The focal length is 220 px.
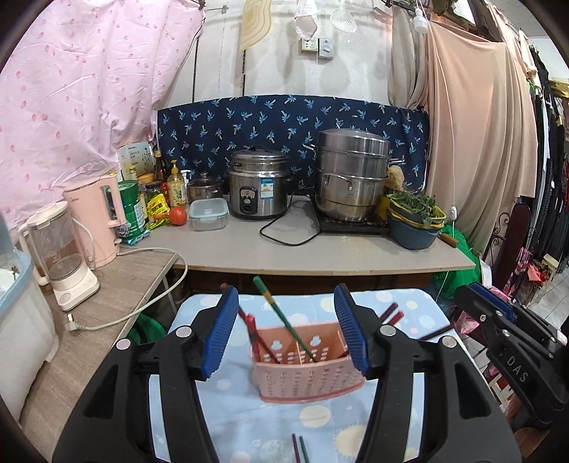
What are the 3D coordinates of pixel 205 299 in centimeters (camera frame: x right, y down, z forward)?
(-20.4, 17.6, 51.7)

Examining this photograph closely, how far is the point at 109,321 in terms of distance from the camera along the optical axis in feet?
1.030

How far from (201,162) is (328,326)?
1.057 metres

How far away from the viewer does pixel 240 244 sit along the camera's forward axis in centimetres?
69.6

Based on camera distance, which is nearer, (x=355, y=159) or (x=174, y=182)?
(x=355, y=159)

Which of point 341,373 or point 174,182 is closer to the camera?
point 341,373

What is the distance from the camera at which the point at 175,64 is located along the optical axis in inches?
31.25

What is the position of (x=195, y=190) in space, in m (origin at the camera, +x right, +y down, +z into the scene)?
(-0.417, -0.188, 0.945)

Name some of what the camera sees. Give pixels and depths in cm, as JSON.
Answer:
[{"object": "green chopstick", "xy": [283, 318], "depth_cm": 27.0}, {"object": "pink perforated plastic utensil basket", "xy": [308, 374], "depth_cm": 23.8}, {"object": "steel rice cooker", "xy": [259, 187], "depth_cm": 79.4}, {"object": "stacked steel steamer pot", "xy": [352, 175], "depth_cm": 69.4}]

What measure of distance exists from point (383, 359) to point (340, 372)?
240mm

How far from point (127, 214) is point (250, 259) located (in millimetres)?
453

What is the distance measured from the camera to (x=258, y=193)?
0.802 meters

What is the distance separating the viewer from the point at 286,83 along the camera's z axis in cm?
95.9

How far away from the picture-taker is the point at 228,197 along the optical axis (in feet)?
3.399

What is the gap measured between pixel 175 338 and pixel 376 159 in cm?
75.0

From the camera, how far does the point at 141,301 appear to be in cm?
38.7

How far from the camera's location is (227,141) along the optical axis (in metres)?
1.004

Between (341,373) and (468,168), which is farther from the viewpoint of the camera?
(468,168)
